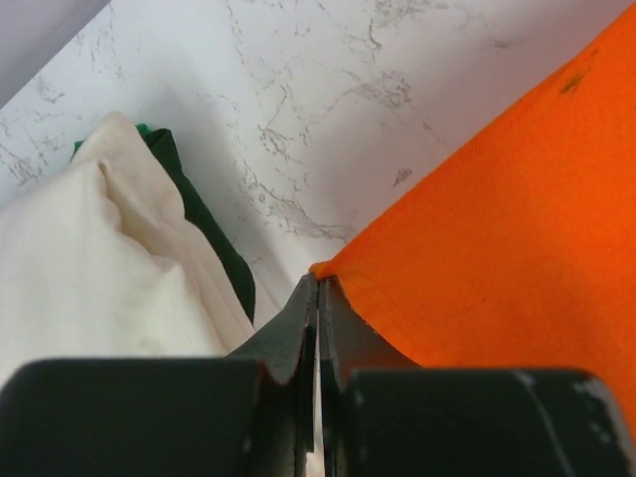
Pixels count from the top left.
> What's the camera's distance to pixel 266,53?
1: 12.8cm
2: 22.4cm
2
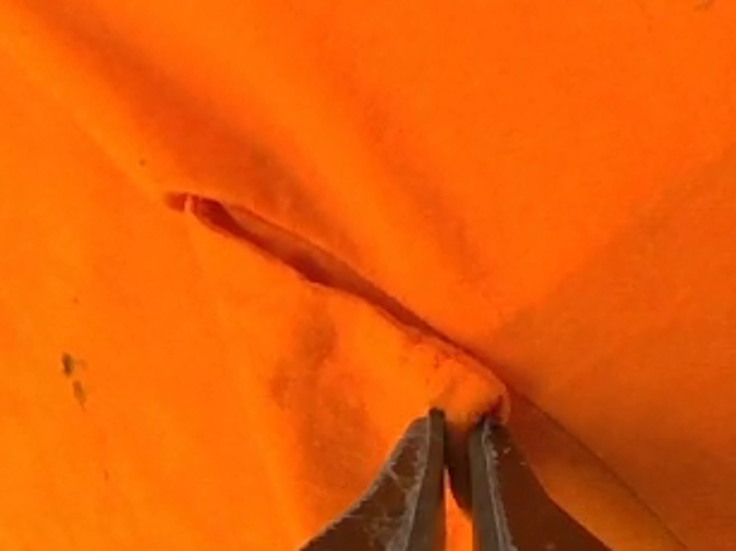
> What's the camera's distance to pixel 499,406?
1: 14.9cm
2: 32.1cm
1
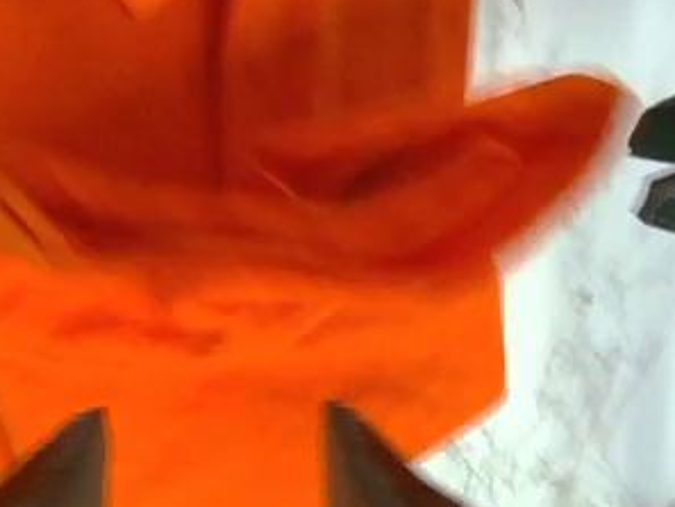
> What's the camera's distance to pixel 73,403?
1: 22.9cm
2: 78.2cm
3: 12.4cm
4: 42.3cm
1
